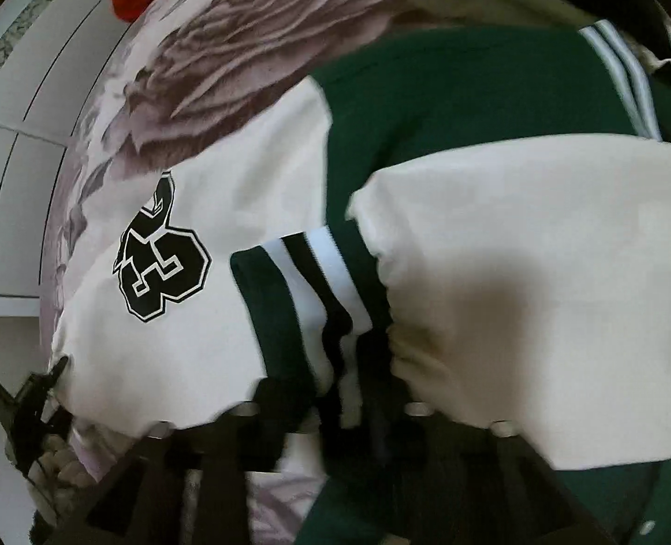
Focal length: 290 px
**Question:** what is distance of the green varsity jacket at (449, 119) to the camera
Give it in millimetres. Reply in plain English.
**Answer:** The camera sees the green varsity jacket at (449, 119) at a depth of 119 millimetres.

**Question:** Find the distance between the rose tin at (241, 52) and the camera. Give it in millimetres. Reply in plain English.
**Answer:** I don't see the rose tin anywhere in the frame.

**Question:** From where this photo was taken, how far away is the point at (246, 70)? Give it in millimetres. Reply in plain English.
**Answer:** The point at (246, 70) has a depth from the camera of 170 millimetres.

